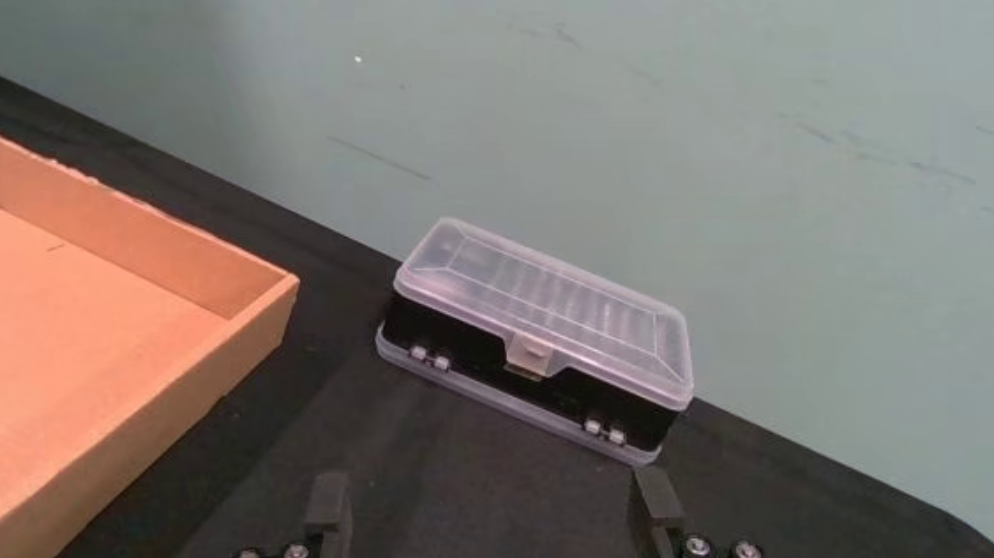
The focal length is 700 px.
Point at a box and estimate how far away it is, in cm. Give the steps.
Position in the image: (493, 318)
Edges: (396, 279), (689, 401)
Apparent size = √((689 - 396)² + (401 - 279)²) = 317 px
Real size ≈ 15.0 cm
Distance from the camera = focal length × real size / apparent size = 700 × 15.0 / 317 = 33.1 cm
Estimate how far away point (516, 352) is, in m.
0.338
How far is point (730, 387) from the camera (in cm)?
69.6
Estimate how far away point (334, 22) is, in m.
0.693
